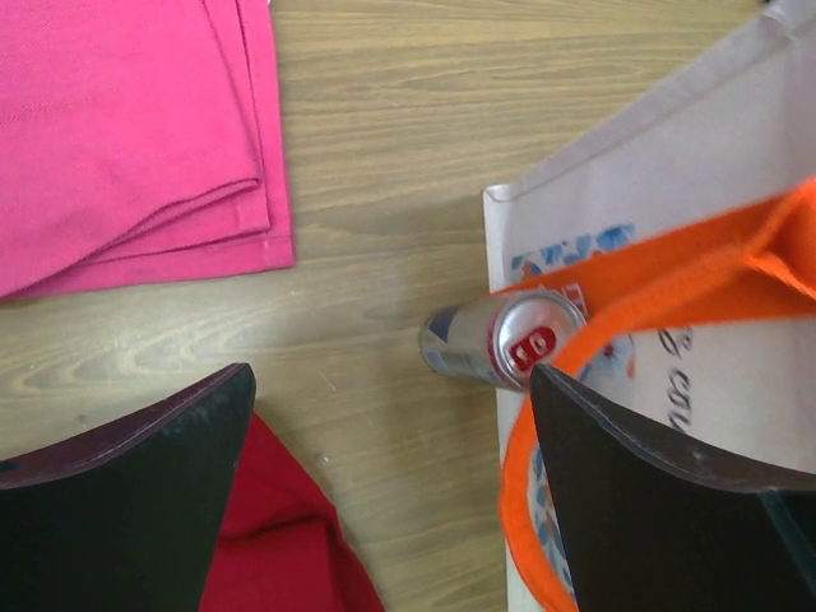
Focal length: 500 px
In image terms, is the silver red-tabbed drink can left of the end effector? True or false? False
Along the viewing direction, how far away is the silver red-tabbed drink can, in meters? 0.24
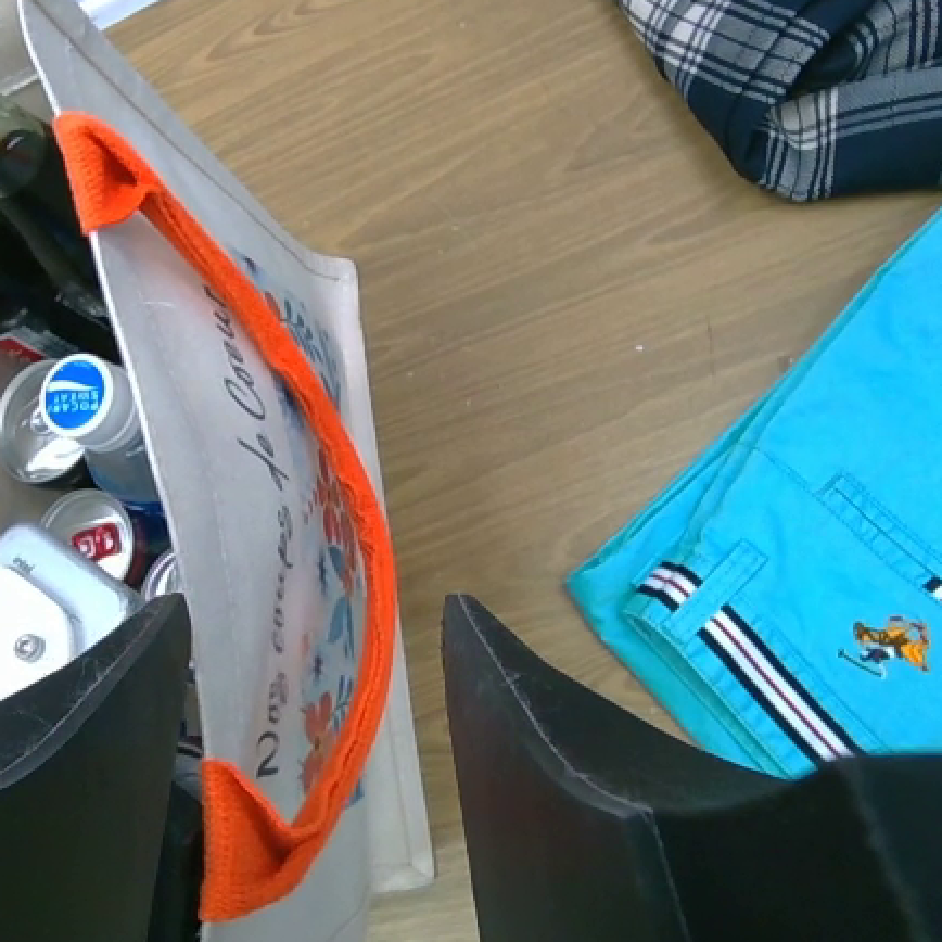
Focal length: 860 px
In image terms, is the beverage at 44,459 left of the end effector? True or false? True
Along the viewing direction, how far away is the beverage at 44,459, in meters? 0.37
